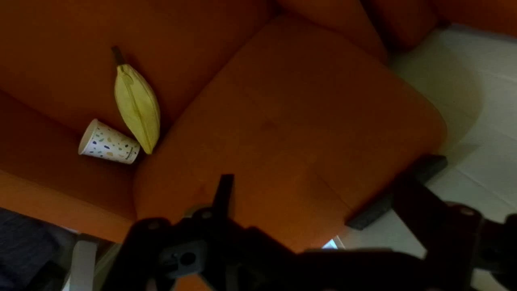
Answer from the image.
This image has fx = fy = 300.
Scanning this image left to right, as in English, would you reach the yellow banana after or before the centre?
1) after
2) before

2) before

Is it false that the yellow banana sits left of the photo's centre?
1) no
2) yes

1) no

